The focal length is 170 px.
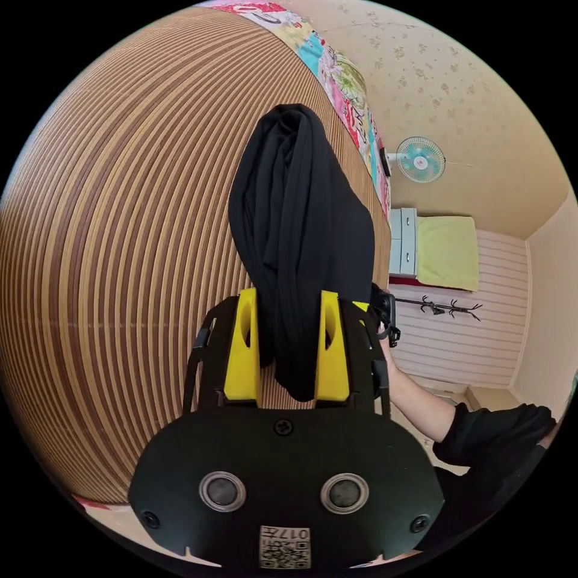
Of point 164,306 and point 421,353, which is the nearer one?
point 164,306

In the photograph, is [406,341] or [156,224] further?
[406,341]

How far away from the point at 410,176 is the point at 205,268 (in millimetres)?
1393

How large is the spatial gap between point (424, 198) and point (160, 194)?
2290 mm

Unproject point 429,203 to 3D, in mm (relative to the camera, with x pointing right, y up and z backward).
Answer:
(1612, 1074, -1416)

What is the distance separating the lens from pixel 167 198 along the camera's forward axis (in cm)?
9.7

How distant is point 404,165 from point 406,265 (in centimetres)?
115.2

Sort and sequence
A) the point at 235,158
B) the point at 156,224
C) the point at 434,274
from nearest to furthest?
the point at 156,224 → the point at 235,158 → the point at 434,274

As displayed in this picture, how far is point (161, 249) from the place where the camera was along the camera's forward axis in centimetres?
10.2

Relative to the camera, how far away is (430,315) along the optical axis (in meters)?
1.85

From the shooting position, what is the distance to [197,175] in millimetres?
111

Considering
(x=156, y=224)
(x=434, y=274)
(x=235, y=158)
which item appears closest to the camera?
(x=156, y=224)

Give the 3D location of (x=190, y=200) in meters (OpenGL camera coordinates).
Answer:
(-0.085, 0.079, -0.113)

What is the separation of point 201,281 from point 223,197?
0.08m

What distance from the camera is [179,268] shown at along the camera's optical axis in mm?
117

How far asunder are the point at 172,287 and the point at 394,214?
2318 mm

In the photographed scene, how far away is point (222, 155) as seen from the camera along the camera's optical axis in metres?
0.12

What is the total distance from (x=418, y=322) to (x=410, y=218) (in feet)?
4.55

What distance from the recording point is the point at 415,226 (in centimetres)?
158.6

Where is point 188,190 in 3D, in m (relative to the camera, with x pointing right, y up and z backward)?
(-0.086, 0.087, -0.108)

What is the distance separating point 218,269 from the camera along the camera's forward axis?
143 millimetres

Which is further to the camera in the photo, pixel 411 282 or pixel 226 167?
pixel 411 282

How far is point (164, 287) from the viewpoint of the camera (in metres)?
0.11
